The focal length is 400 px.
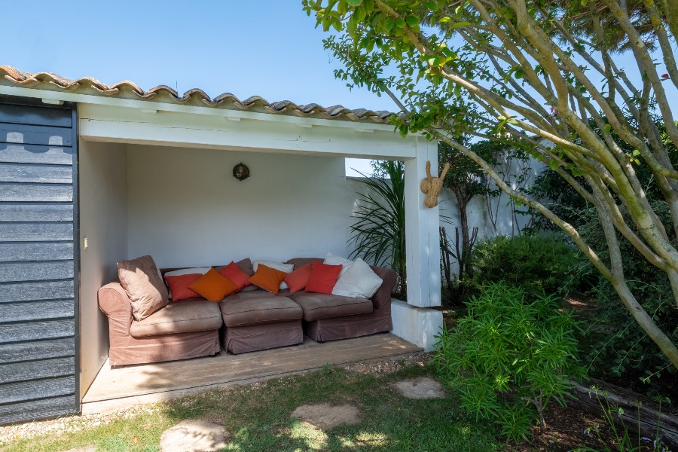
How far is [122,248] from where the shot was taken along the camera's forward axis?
4.57 m

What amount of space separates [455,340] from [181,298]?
305cm

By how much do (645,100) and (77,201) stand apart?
12.2 feet

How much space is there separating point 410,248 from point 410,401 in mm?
1619

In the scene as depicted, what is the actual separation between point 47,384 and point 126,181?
2699mm

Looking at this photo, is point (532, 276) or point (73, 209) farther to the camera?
point (532, 276)

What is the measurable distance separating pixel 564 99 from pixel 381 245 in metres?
3.69

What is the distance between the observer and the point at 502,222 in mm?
6625

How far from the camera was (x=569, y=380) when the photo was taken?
2486mm

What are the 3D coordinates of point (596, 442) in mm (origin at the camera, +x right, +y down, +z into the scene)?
(1485, 1250, 2297)

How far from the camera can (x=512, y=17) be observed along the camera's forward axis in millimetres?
2369

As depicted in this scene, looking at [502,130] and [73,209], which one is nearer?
[502,130]

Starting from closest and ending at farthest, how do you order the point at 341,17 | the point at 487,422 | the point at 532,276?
the point at 341,17
the point at 487,422
the point at 532,276

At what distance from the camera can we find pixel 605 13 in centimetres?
317

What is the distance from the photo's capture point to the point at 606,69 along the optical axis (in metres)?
2.58

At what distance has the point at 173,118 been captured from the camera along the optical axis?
3.17m

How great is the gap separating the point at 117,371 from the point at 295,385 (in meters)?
1.58

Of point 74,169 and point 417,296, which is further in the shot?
point 417,296

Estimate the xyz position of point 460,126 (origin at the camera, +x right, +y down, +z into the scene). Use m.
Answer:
(0.77, -0.63, 2.53)

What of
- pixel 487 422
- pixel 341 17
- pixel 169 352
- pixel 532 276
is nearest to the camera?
pixel 341 17

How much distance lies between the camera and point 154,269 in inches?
165

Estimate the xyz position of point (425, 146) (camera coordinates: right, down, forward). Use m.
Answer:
(0.88, -0.81, 4.08)

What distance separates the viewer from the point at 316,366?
3523mm
